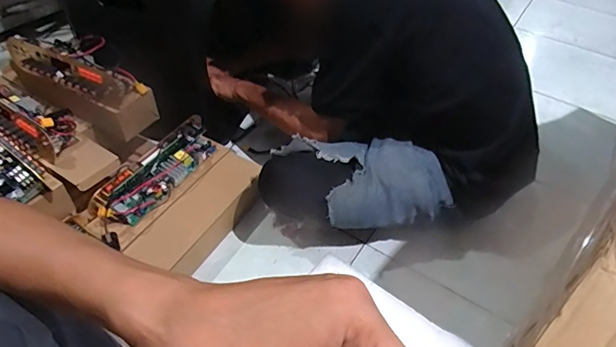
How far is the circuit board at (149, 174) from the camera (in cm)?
82.3
